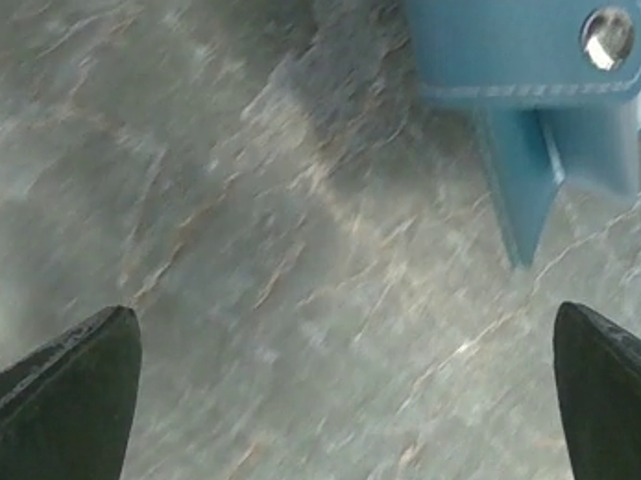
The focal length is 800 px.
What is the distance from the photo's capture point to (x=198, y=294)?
20.5 centimetres

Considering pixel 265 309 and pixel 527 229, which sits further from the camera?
pixel 265 309

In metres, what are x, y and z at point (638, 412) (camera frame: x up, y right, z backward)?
(-0.023, 0.042, -0.103)

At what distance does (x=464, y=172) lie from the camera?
0.715ft

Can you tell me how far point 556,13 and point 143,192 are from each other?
11.1cm

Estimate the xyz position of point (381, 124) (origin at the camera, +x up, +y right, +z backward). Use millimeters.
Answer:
(30, 16, -210)

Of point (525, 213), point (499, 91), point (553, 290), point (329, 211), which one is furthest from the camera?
point (553, 290)

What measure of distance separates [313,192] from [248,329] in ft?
0.129

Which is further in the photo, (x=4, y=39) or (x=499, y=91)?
(x=4, y=39)

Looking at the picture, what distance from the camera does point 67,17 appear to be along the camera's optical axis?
186mm

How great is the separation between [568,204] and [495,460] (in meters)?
0.079

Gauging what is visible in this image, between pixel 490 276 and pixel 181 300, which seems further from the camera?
pixel 490 276

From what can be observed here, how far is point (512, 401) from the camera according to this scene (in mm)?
234

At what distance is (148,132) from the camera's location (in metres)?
0.195

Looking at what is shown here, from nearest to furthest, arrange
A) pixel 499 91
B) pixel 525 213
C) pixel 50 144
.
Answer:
pixel 499 91
pixel 525 213
pixel 50 144

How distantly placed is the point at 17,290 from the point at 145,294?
0.030m

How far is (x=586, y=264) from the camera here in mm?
233

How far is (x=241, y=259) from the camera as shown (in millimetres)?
206

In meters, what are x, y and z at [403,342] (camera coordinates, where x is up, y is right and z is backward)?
(-0.028, 0.023, -0.221)

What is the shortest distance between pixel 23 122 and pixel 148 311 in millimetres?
54

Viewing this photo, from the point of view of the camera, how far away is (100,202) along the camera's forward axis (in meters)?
0.195

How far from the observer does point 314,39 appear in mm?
202

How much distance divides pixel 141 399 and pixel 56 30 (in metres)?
0.092
